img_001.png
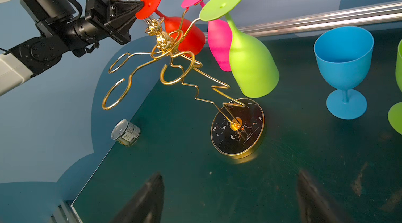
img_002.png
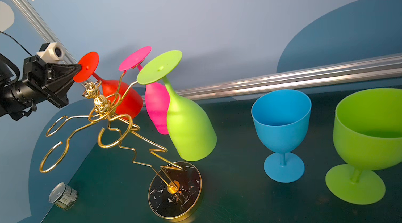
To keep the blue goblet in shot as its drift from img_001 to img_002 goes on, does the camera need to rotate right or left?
Left
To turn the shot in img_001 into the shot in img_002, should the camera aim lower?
No
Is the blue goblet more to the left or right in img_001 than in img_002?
Right
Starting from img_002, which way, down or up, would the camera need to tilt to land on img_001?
Down
